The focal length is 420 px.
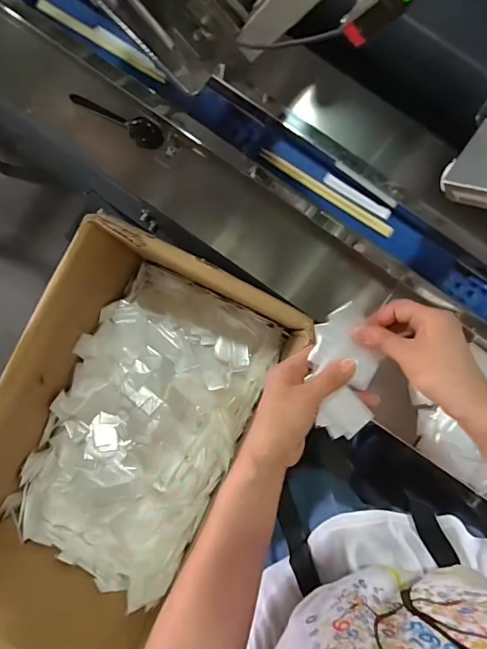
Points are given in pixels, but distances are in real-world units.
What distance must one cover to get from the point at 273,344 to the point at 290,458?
0.290 metres

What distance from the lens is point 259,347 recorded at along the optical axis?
653mm

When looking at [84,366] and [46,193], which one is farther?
[46,193]

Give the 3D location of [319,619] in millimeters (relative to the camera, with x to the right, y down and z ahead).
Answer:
(47, 181, 256)

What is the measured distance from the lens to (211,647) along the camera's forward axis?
1.057 ft

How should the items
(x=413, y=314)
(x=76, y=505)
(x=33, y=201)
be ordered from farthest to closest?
1. (x=33, y=201)
2. (x=76, y=505)
3. (x=413, y=314)

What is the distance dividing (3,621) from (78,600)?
10.4 centimetres

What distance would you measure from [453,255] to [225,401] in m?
0.385

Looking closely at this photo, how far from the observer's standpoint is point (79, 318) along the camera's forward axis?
58.4cm

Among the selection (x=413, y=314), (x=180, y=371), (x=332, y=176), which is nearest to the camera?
(x=413, y=314)

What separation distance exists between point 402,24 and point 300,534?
0.604 m

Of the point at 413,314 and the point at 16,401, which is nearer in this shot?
the point at 413,314

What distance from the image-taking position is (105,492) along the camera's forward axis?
65.4 cm

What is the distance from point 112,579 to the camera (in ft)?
2.108

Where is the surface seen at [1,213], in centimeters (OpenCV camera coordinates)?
(-83.8, -38.6, 144.2)

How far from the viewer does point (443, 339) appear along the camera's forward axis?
35.5 cm

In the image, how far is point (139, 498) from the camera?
0.671 metres

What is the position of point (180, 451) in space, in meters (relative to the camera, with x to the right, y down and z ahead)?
(-0.102, 0.204, 0.669)

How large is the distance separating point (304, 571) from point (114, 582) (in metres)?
0.385

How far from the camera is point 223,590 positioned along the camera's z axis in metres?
0.337

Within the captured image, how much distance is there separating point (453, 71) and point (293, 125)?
195 millimetres

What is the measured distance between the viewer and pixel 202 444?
0.651 metres

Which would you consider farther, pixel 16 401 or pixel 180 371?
pixel 180 371
